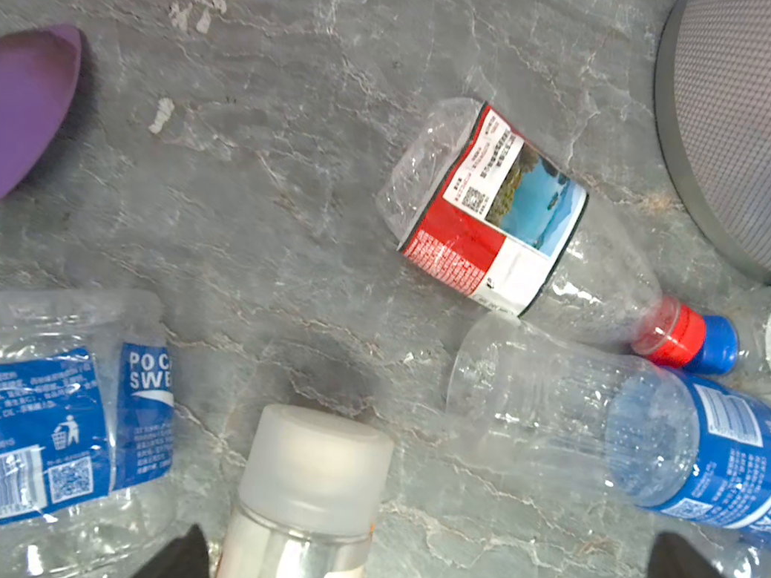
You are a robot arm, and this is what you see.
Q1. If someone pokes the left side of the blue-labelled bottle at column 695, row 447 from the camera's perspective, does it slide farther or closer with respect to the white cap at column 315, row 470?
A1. farther

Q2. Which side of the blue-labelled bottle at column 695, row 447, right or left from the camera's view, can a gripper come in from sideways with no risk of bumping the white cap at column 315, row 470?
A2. right

